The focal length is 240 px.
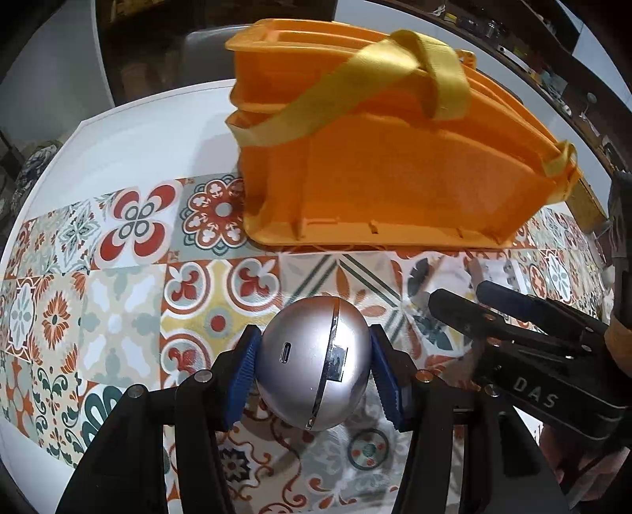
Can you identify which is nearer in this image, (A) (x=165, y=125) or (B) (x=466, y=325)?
(B) (x=466, y=325)

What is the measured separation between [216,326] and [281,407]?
0.084m

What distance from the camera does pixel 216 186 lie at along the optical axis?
0.210 m

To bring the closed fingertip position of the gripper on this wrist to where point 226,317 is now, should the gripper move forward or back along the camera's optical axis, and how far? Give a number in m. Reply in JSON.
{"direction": "forward", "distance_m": 0.028}

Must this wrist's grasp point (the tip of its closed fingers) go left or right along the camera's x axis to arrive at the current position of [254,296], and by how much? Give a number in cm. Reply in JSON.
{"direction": "left", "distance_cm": 4.1}

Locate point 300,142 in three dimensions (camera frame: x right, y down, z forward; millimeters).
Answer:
(-6, -60, 106)

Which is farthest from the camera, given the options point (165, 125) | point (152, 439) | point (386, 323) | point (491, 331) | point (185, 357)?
point (165, 125)

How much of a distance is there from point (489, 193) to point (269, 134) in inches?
6.59

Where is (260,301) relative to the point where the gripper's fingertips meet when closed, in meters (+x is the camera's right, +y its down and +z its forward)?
(-0.036, -0.012, 0.036)

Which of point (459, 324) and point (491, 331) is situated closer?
point (491, 331)

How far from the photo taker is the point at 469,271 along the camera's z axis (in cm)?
20.4

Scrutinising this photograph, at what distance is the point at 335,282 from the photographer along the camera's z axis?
7.13 inches

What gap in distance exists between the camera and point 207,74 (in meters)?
0.351

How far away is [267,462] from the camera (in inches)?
4.62

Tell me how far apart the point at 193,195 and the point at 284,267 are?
0.117 m

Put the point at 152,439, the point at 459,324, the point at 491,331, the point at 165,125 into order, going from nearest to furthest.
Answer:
the point at 152,439, the point at 491,331, the point at 459,324, the point at 165,125

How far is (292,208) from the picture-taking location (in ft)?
0.528

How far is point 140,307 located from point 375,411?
0.615ft

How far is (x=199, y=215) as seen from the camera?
19.3cm

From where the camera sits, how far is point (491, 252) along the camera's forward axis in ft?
0.725

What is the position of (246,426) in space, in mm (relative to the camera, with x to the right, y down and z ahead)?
(-43, 100, 128)

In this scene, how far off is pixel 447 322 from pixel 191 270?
0.181 metres

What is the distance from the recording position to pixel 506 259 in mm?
208

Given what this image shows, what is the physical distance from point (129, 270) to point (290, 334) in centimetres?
15.9

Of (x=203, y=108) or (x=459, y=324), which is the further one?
(x=203, y=108)

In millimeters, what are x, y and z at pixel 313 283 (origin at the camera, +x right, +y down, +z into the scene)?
(0, 10, 178)

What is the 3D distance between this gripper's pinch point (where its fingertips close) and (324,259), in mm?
73
